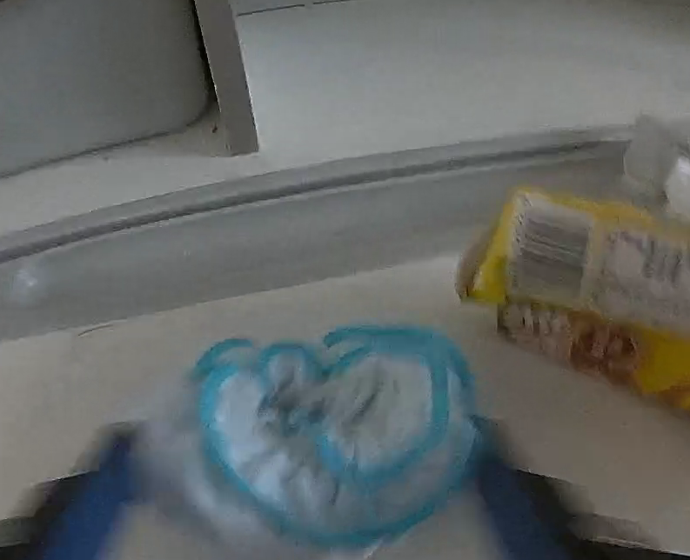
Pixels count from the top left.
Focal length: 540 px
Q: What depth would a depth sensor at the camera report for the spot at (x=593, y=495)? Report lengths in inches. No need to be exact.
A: 5 in
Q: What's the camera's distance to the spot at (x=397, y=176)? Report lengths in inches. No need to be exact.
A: 8 in
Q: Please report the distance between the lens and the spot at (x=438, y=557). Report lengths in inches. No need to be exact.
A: 5 in
